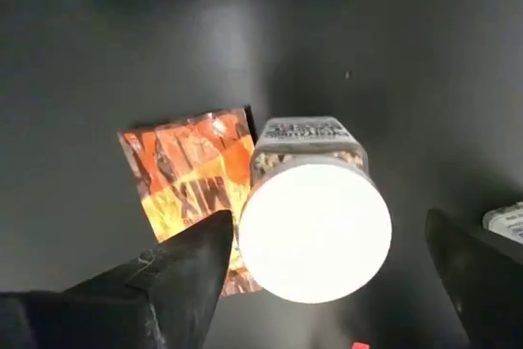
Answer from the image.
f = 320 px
### What's the distance from the claw tips to the white-capped jar at pixel (314, 228) (cm)? Just the number.
2.3

